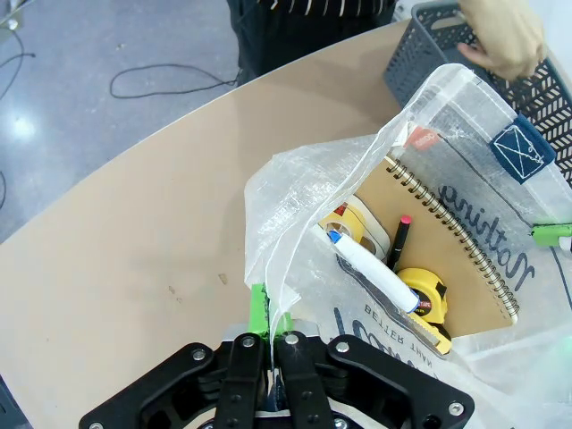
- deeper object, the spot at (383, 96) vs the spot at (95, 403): The spot at (383, 96).
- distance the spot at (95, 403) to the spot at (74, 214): 24 cm.
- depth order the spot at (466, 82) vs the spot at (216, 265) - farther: The spot at (216, 265).
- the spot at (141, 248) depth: 34 cm.
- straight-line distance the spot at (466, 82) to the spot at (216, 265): 30 cm.
